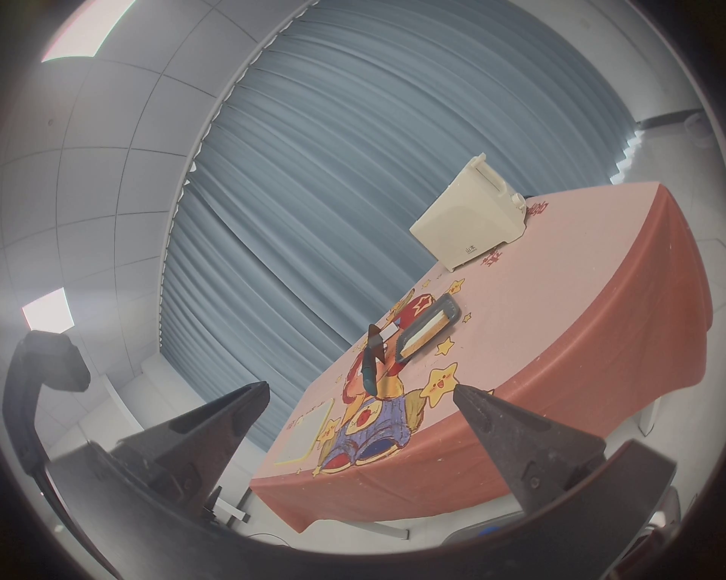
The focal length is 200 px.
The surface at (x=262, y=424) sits 2.170 metres from the camera.
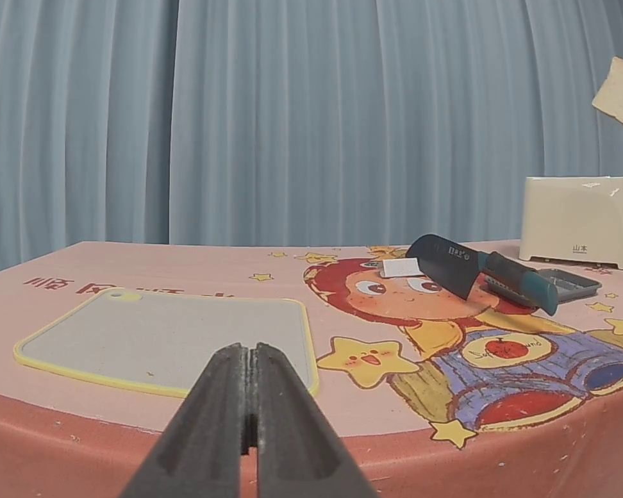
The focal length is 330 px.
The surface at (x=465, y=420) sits 0.207 metres from the camera.
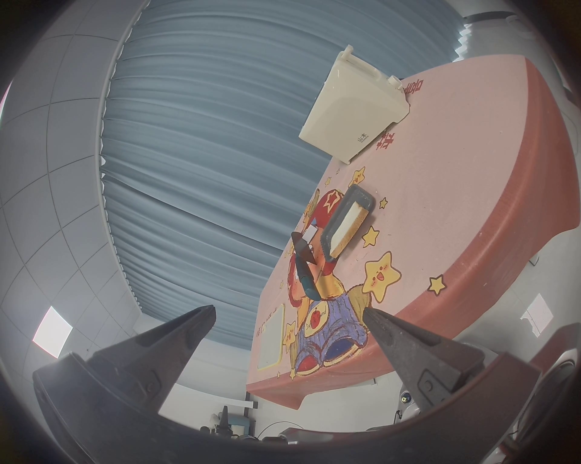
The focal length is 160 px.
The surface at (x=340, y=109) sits 0.270 metres from the camera.
